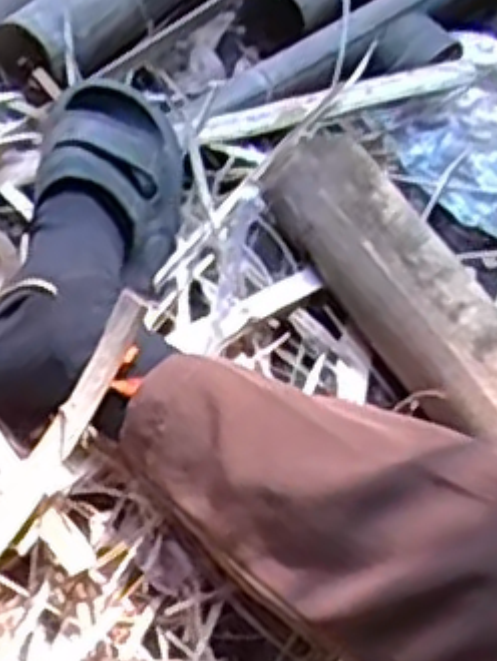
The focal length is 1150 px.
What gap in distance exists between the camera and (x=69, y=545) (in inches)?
27.63

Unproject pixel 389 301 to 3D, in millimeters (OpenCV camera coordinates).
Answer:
(98, -19, 835)

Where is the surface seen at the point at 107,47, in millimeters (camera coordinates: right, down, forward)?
(-114, -224, 945)

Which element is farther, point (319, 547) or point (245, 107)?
point (245, 107)

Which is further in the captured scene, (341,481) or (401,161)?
(401,161)

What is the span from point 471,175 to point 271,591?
50.1cm

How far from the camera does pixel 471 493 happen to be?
572 mm

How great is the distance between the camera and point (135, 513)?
731mm

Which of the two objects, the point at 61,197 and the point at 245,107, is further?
the point at 245,107

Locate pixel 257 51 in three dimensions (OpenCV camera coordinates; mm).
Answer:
(6, -243, 1055)

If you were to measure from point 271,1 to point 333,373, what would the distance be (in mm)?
367

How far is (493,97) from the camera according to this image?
41.73 inches

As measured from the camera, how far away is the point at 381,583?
1.899 feet

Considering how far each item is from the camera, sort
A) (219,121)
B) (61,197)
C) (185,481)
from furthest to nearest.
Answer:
(219,121) → (61,197) → (185,481)

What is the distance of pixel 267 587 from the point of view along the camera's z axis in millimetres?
619

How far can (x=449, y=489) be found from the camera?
581 mm

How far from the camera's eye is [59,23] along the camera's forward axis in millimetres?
909

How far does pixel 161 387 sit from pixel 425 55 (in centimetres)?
42.6

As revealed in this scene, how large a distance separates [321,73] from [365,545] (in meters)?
0.506

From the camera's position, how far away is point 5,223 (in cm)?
88.3

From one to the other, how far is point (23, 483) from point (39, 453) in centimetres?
2.2

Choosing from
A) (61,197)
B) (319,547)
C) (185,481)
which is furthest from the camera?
(61,197)
